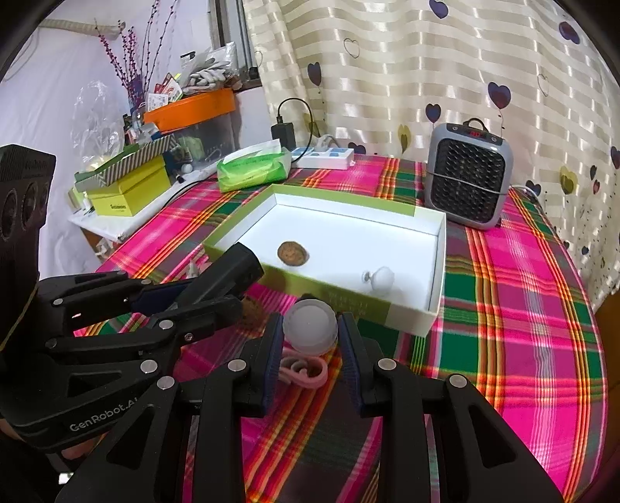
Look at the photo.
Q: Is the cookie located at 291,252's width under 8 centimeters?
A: Yes
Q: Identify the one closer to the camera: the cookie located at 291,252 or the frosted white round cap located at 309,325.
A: frosted white round cap
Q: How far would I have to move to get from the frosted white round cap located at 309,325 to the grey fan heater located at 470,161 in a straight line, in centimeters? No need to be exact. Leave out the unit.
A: 27
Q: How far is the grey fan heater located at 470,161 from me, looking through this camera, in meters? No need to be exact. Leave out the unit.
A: 0.22
